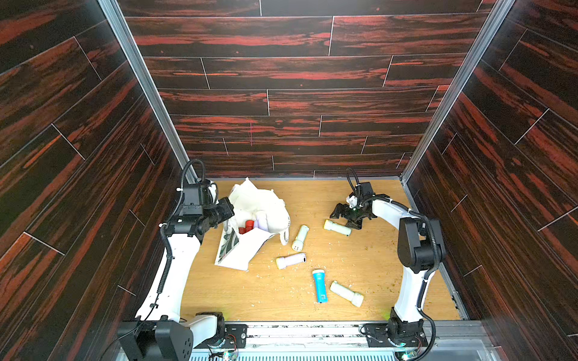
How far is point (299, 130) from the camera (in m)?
1.009
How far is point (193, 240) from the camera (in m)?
0.500
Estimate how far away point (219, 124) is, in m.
0.974
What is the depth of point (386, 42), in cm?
74.2
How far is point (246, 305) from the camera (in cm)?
81.6
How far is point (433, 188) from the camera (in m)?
1.010
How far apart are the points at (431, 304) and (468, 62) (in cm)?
88.5
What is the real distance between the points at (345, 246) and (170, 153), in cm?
92.0
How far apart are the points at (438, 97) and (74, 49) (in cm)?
121.1
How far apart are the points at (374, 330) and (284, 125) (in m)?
0.872
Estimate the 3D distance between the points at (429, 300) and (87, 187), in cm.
117.6
